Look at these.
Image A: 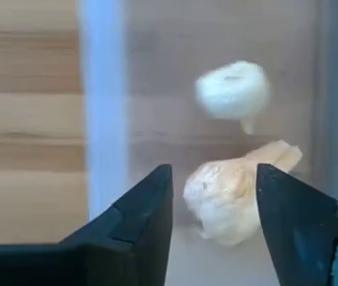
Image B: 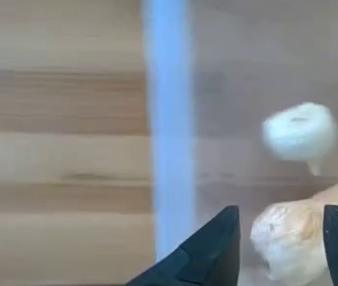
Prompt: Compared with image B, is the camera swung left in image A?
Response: No.

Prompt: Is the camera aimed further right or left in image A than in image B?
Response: Right.

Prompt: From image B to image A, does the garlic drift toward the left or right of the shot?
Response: Left.

